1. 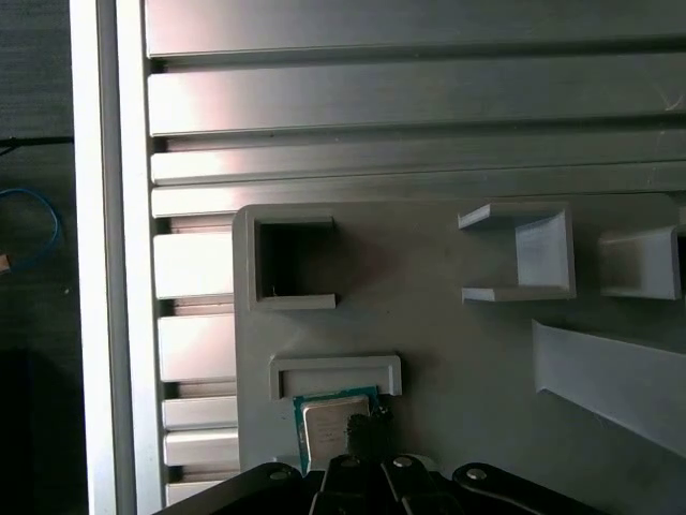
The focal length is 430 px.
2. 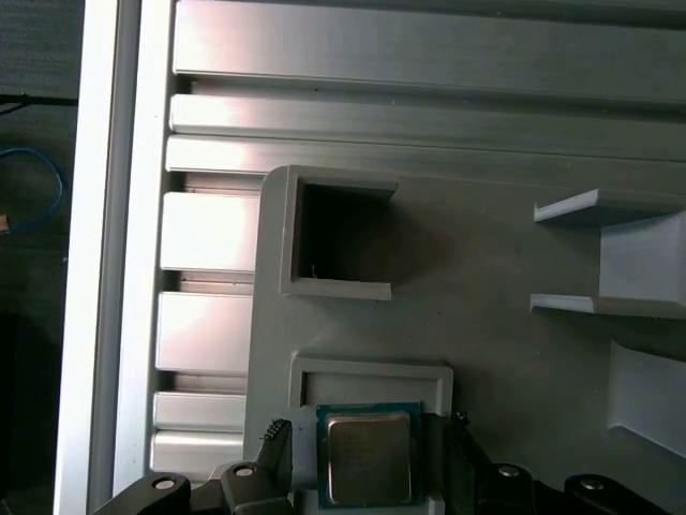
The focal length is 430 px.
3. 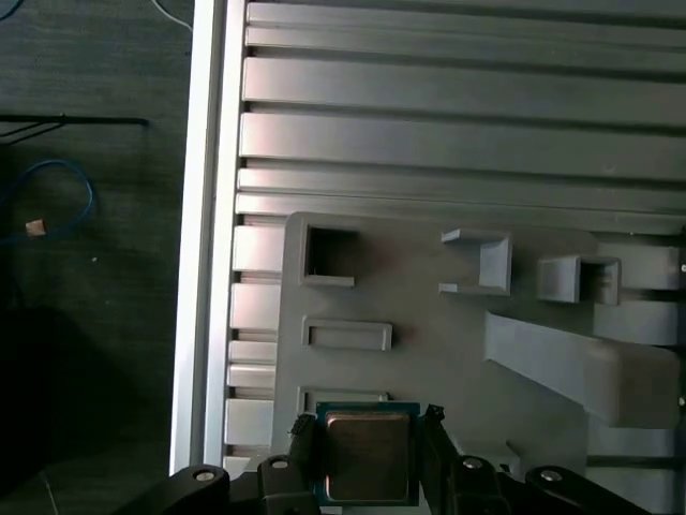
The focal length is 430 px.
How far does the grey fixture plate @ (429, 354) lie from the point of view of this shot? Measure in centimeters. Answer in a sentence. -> It's 29.1 cm away.
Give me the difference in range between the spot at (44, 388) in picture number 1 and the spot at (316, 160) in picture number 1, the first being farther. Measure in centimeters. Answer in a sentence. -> It's 82.3 cm farther away.
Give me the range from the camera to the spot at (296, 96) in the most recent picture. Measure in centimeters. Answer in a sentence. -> The camera is 30.1 cm from the spot at (296, 96) in the most recent picture.
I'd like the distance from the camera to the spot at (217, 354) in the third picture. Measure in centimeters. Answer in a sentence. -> That's 29.6 cm.
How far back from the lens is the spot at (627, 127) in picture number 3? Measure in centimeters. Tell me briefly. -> About 30.8 cm.
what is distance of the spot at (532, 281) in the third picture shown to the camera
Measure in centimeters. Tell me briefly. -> 29.4 cm.
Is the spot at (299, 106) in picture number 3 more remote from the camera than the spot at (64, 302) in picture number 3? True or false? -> False.
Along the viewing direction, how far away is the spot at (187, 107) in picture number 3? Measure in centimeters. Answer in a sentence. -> I'd estimate 116.1 cm.
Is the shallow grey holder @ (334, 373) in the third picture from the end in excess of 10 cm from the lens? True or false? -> True.
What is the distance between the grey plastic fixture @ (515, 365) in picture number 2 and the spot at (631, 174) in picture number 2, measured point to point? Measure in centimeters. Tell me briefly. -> approx 9.4 cm
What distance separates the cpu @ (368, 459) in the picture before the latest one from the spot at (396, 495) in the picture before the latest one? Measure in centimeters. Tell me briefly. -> roughly 1.6 cm
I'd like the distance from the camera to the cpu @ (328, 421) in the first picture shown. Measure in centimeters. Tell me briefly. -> Roughly 18.3 cm from the viewpoint.
